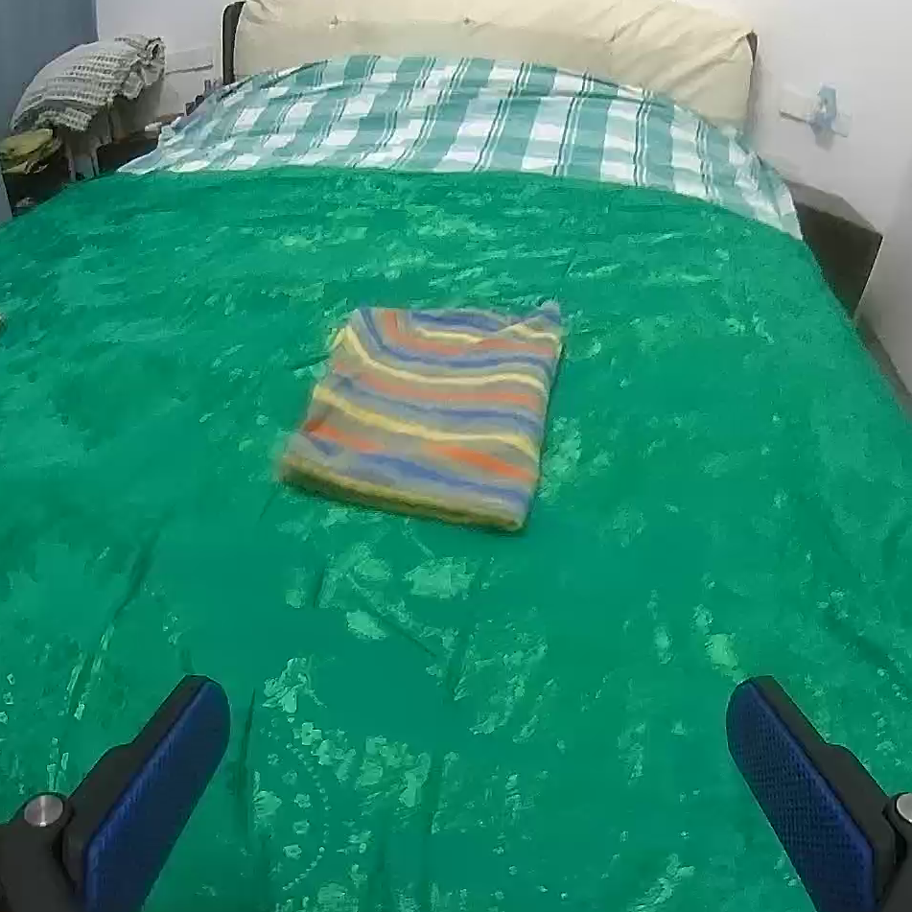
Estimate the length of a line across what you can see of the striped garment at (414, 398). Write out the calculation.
True size: about 22.0 cm
Endpoints: (317, 381), (548, 422)
Size in pixels = sqrt((548 - 317)^2 + (422 - 381)^2) = 235 px
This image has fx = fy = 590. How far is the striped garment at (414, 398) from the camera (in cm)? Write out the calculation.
Distance = focal length * true size / size in pixels = 590 * 22.0 / 235 = 55.2 cm
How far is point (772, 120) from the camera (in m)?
1.696
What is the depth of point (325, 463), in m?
0.463
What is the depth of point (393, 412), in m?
0.520
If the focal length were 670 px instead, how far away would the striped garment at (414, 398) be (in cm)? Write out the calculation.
Distance = focal length * true size / size in pixels = 670 * 22.0 / 235 = 62.7 cm
